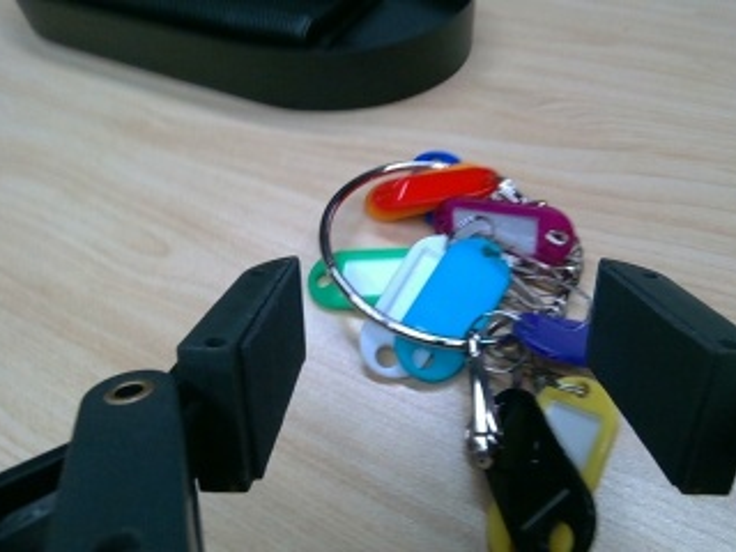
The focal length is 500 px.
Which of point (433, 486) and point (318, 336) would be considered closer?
point (433, 486)

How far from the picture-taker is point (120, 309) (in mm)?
172

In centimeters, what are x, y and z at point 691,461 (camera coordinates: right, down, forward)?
(4.7, 2.7, 6.9)

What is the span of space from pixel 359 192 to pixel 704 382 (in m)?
0.15

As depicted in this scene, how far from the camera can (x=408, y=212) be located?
0.18 meters

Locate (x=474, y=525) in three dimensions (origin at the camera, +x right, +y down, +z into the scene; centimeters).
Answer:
(2.6, 6.1, 12.0)

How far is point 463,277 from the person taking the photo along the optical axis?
0.15m

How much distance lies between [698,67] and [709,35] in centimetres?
4.2

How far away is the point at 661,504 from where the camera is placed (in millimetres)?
119

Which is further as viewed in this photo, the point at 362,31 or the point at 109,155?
the point at 362,31

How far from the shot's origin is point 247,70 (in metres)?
0.24

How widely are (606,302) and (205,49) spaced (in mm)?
221

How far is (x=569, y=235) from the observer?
0.509 ft

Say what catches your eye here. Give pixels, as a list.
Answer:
- metal ring [403, 247]

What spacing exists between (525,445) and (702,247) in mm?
112

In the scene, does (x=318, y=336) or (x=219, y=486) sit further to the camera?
(x=318, y=336)

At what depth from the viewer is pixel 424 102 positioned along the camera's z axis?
0.24 metres

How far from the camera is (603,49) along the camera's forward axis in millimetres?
266
